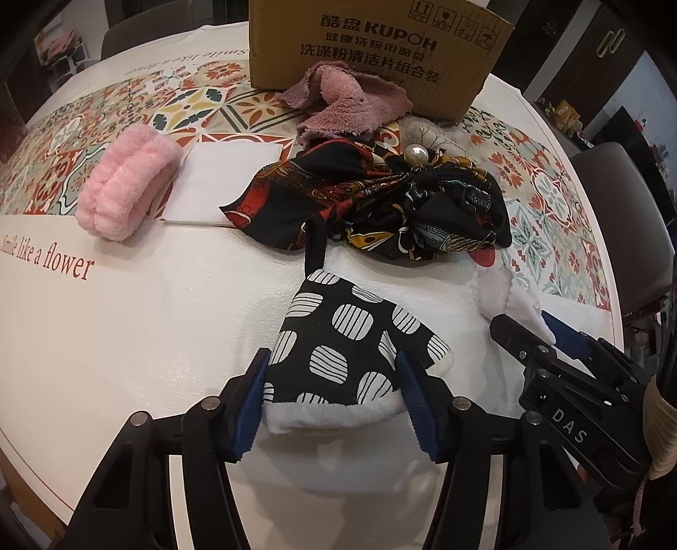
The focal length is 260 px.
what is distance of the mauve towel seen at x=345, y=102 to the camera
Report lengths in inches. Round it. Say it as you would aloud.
Six inches
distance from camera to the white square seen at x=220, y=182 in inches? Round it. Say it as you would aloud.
Seven inches
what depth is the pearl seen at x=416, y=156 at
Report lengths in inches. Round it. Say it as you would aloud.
Six inches
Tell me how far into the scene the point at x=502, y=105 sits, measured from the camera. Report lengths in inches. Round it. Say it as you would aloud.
Twelve inches
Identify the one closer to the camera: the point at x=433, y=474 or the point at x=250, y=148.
The point at x=433, y=474
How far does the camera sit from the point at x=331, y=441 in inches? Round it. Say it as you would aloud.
Five inches
